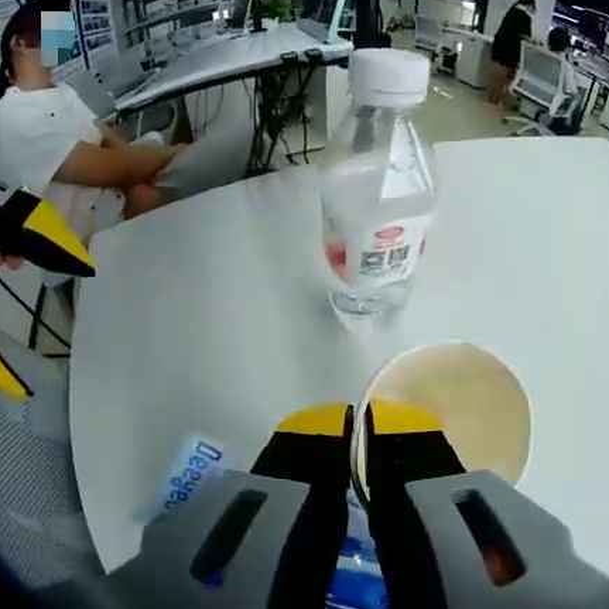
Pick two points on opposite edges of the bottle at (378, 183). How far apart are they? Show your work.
True size ~ 5.2 cm
Opposite edges: (319, 187), (434, 181)
Size in the image = sqrt((434 - 319)**2 + (187 - 181)**2) = 115 px
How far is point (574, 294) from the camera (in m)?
0.232
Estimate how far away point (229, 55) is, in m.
0.266
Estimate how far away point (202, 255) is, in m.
0.256
